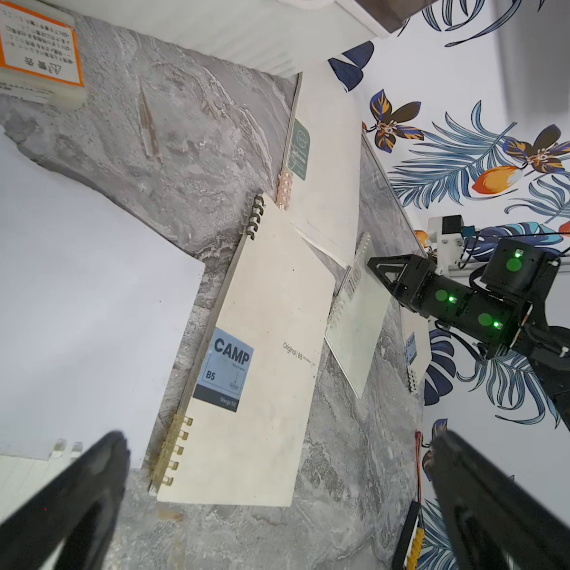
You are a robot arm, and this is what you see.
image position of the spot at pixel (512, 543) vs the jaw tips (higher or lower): Lower
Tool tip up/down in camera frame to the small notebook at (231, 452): Down
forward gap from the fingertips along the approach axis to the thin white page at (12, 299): 0.086 m
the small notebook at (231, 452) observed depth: 0.286 m
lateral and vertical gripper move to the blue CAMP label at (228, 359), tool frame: 0.050 m to the left / 0.111 m down
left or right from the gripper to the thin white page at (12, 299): Left
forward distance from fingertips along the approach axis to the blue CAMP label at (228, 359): 0.163 m
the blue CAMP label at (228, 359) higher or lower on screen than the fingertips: Higher
